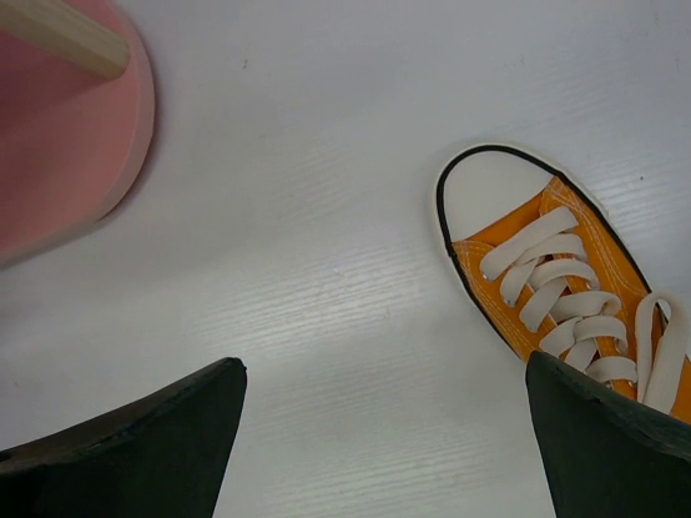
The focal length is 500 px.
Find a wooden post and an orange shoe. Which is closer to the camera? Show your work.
Wooden post: pixel (51, 25), depth ≈ 26.7 cm
Orange shoe: pixel (544, 267), depth ≈ 24.1 cm
Compare the depths: 24.1 < 26.7
Closer: orange shoe
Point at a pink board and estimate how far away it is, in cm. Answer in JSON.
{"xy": [76, 130], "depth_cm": 32.7}
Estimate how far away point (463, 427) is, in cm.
30.8
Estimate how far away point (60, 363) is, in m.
0.372
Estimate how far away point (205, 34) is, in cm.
33.5
